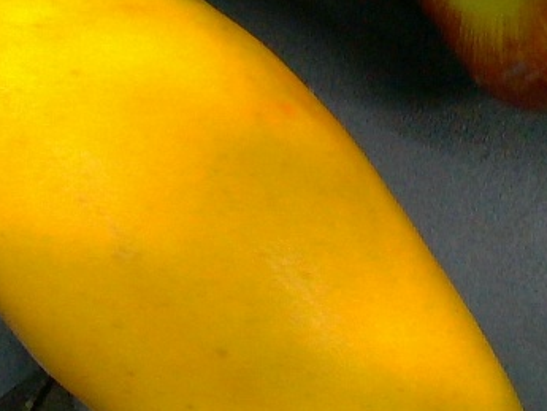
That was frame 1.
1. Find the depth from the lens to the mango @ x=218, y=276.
About 0.07m
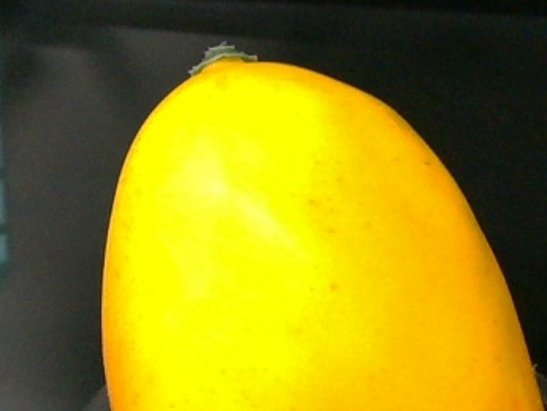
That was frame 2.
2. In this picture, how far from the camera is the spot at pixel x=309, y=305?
About 0.06m
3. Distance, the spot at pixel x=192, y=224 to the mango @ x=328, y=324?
About 0.02m
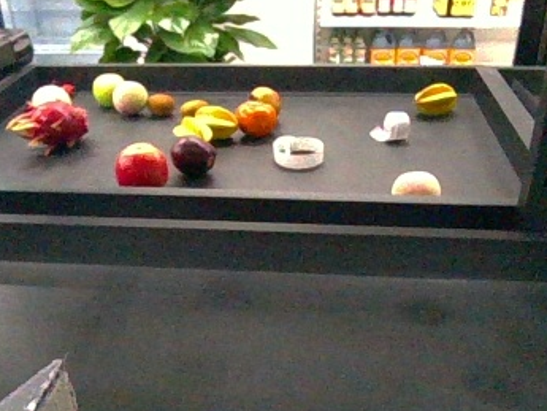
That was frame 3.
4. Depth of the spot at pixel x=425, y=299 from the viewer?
About 0.85m
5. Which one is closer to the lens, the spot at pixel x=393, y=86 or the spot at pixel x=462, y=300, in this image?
The spot at pixel x=462, y=300
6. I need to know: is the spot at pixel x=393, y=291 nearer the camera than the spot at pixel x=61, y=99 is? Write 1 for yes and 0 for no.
1
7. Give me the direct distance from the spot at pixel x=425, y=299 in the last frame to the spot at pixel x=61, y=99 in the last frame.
About 0.94m
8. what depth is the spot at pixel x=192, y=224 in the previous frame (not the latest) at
About 0.07m
